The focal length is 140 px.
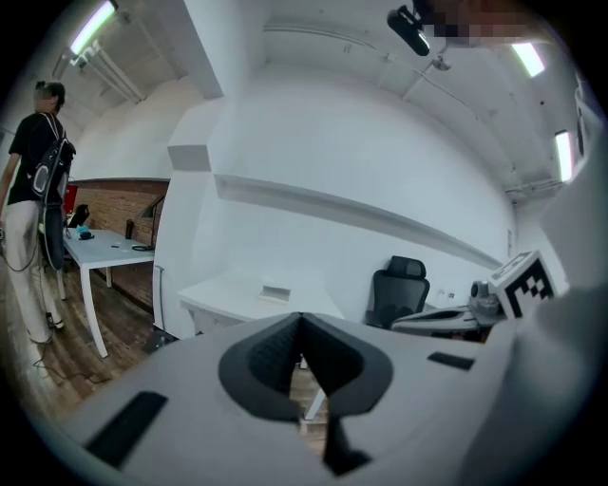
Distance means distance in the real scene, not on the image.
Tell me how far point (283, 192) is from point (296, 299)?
81.1cm

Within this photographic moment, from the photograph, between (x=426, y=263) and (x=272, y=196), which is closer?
(x=272, y=196)

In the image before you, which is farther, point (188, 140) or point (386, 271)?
point (386, 271)

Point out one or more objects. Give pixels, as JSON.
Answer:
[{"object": "person", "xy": [34, 210]}]

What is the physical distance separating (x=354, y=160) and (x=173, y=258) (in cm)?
156.5

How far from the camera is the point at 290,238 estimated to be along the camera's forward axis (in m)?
1.11

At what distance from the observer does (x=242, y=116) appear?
920 millimetres

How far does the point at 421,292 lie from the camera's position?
101.4 cm

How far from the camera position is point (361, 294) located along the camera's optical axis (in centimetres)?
115.8

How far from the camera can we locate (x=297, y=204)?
3.672ft

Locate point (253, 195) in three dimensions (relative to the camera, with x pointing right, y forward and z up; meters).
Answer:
(-0.410, 1.087, 0.383)

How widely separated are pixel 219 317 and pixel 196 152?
106.4 centimetres

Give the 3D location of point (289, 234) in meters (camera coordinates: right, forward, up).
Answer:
(-0.115, 1.109, 0.059)

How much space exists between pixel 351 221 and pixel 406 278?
699 millimetres

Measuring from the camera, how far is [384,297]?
1.07 m

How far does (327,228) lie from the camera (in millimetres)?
1138

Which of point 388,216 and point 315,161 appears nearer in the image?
point 315,161

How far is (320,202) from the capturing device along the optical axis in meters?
1.14
